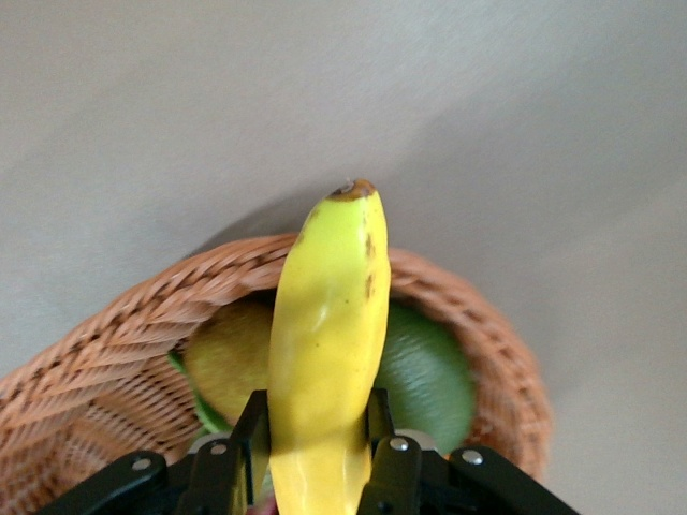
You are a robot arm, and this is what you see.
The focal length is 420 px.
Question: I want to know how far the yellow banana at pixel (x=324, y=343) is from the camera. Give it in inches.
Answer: 5.3

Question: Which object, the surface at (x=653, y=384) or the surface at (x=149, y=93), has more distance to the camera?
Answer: surface at (x=653, y=384)

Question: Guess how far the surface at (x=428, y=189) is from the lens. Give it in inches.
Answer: 9.3

